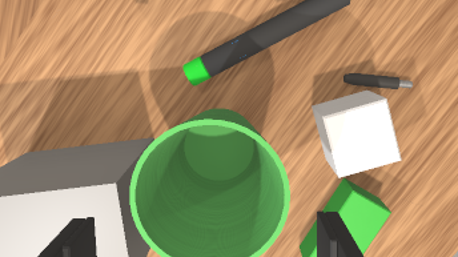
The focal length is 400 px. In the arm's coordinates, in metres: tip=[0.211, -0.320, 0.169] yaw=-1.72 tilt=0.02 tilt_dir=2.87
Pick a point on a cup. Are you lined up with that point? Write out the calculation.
Cup: pixel (209, 193)
Going straight down, the gripper lands at: (224, 129)
Offset right in the image ≈ -0.011 m
Offset up in the image ≈ -0.042 m
Image right, in the arm's axes = (cos(yaw), sin(yaw)) = (cos(-1.72), sin(-1.72)) = (-0.149, -0.989)
Image up, in the arm's axes = (-sin(yaw), cos(yaw)) = (0.989, -0.149)
Move = offset right × image right + offset up × image up = -0.011 × (-0.149, -0.989) + (-0.042) × (0.989, -0.149) = (-0.040, 0.017) m
New position = tip + move = (0.211, -0.320) + (-0.040, 0.017) = (0.171, -0.303) m
Distance to move = √((-0.040)² + 0.017²) = 0.043 m
Lined up (within 0.02 m)? 0.043 ≥ 0.02, so no
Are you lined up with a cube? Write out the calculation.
Cube: pixel (357, 132)
Going straight down, the gripper lands at: (224, 129)
Offset right in the image ≈ 0.089 m
Offset up in the image ≈ 0.005 m
Image right, in the arm's axes = (cos(yaw), sin(yaw)) = (cos(-1.72), sin(-1.72)) = (-0.149, -0.989)
Image up, in the arm's axes = (-sin(yaw), cos(yaw)) = (0.989, -0.149)
Move = offset right × image right + offset up × image up = 0.089 × (-0.149, -0.989) + 0.005 × (0.989, -0.149) = (-0.008, -0.089) m
New position = tip + move = (0.211, -0.320) + (-0.008, -0.089) = (0.203, -0.409) m
Distance to move = √((-0.008)² + (-0.089)²) = 0.089 m
Lined up (within 0.02 m)? 0.089 ≥ 0.02, so no
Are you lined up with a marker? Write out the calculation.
Marker: pixel (273, 31)
Going straight down, the gripper lands at: (224, 129)
Offset right in the image ≈ 0.037 m
Offset up in the image ≈ 0.072 m
Image right, in the arm's axes = (cos(yaw), sin(yaw)) = (cos(-1.72), sin(-1.72)) = (-0.149, -0.989)
Image up, in the arm's axes = (-sin(yaw), cos(yaw)) = (0.989, -0.149)
Move = offset right × image right + offset up × image up = 0.037 × (-0.149, -0.989) + 0.072 × (0.989, -0.149) = (0.066, -0.047) m
New position = tip + move = (0.211, -0.320) + (0.066, -0.047) = (0.277, -0.367) m
Distance to move = √(0.066² + (-0.047)²) = 0.081 m
Lined up (within 0.02 m)? 0.081 ≥ 0.02, so no
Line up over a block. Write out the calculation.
Block: pixel (35, 211)
Going straight down, the gripper lands at: (224, 129)
Offset right in the image ≈ -0.097 m
Offset up in the image ≈ -0.021 m
Image right, in the arm's axes = (cos(yaw), sin(yaw)) = (cos(-1.72), sin(-1.72)) = (-0.149, -0.989)
Image up, in the arm's axes = (-sin(yaw), cos(yaw)) = (0.989, -0.149)
Move = offset right × image right + offset up × image up = -0.097 × (-0.149, -0.989) + (-0.021) × (0.989, -0.149) = (-0.006, 0.099) m
New position = tip + move = (0.211, -0.320) + (-0.006, 0.099) = (0.205, -0.221) m
Distance to move = √((-0.006)² + 0.099²) = 0.099 m
Lined up already (within 0.02 m)? 0.099 ≥ 0.02, so no
